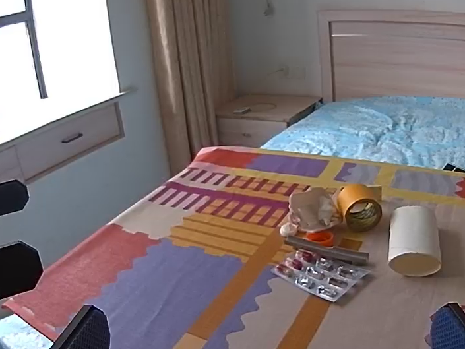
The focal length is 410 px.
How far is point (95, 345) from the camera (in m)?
0.099
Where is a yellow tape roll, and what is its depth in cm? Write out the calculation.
Pixel: (356, 201)
Edge pixels: (357, 184), (360, 231)
Span in the image = √((360 - 357)² + (231 - 184)²) = 47 px
Real span ≈ 5.6 cm
Depth = focal length · real span / span in the image = 410 · 5.6 / 47 = 48.9 cm
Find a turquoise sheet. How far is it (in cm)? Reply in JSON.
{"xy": [455, 135], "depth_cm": 145.0}
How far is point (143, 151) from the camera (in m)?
1.921
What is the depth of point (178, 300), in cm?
40.9
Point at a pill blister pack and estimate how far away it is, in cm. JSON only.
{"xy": [319, 276], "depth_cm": 42.1}
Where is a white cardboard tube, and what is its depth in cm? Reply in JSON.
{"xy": [415, 254], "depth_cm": 39.0}
